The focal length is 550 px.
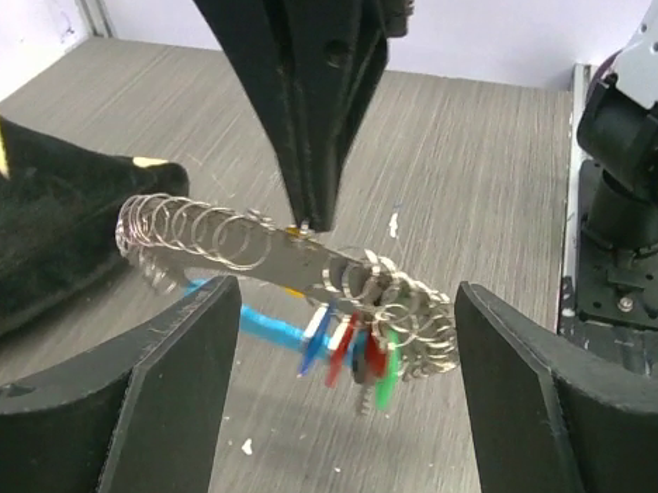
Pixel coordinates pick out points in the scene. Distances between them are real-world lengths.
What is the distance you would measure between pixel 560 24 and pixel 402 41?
0.203 metres

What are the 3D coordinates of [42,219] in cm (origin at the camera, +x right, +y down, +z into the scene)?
(-21.2, -2.0, 41.6)

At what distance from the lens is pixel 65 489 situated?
6.5 cm

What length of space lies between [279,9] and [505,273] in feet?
1.184

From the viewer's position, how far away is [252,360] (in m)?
0.425

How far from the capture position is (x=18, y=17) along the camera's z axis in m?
0.761

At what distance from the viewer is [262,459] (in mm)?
371

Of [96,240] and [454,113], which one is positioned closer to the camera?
[96,240]

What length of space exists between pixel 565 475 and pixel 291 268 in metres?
0.159

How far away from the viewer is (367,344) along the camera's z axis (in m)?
0.234

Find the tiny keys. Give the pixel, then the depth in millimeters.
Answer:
(353, 349), 238 millimeters

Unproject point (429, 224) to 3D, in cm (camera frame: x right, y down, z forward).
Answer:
(9.4, -2.1, 51.2)

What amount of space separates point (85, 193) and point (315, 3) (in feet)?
1.147

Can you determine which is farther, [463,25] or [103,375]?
[463,25]

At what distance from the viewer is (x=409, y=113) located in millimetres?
642

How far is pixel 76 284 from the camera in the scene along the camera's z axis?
44.1 centimetres

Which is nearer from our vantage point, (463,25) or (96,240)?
(96,240)

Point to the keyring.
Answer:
(248, 245)

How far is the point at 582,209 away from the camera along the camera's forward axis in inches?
19.30
